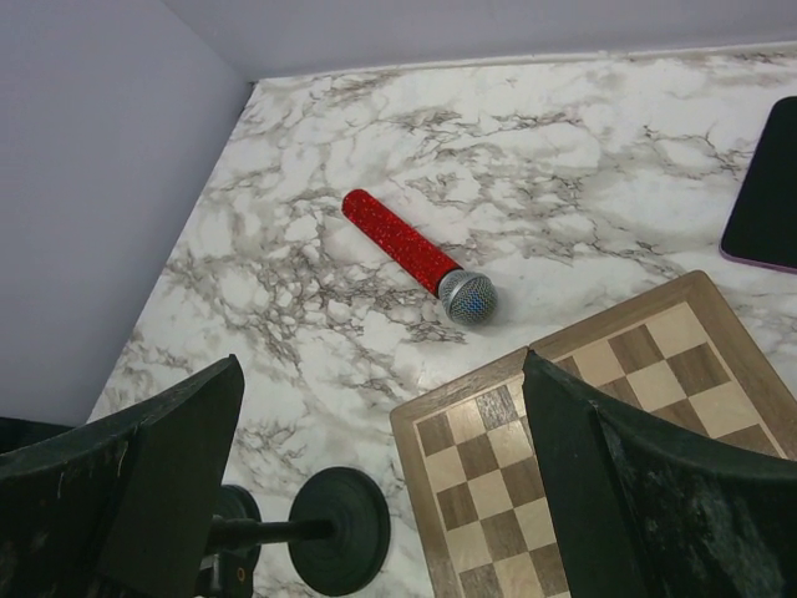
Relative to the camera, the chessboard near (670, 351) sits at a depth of 356 millimeters.
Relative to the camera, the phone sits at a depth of 368 millimeters.
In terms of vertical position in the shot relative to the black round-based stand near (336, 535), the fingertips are further up.
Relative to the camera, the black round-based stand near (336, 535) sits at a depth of 444 millimeters.
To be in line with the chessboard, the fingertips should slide 204 millimeters right.
